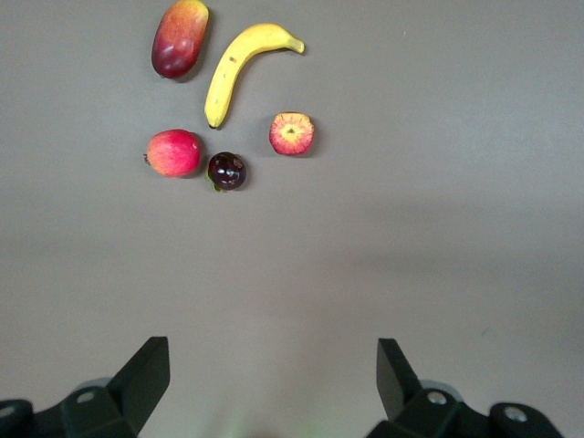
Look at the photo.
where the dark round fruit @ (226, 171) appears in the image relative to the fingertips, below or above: above
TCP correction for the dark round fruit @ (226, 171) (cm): 10 to the left / 11 up
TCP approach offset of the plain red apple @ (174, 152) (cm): 38
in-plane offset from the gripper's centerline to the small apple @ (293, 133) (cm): 1 to the right / 16 up
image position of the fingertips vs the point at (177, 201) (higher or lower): lower
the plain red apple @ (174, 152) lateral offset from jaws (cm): 17 to the left
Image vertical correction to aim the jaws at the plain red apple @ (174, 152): up
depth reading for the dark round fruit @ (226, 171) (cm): 55
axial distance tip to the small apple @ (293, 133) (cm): 37
